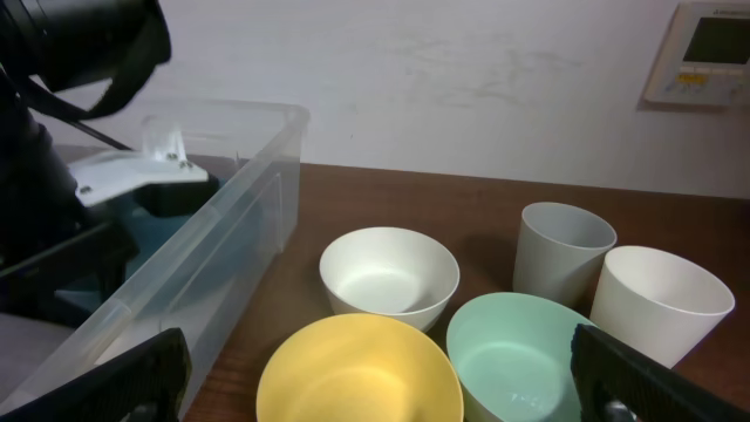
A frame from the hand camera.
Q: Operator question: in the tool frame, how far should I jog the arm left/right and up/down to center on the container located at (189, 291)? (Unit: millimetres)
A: The in-plane displacement from the gripper axis to the container located at (189, 291) amounts to 112 millimetres to the left and 70 millimetres down.
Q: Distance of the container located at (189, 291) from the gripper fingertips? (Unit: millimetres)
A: 176 millimetres.
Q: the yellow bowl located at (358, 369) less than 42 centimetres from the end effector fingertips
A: yes
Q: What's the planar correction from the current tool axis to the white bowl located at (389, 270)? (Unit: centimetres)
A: Go 1.6 centimetres to the right and 14.2 centimetres down.
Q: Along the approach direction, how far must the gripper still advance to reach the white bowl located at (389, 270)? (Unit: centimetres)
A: It's 24.9 centimetres.
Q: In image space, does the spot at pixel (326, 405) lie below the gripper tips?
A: Yes.
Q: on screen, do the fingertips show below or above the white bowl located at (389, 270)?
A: In the shot, the fingertips are below the white bowl located at (389, 270).
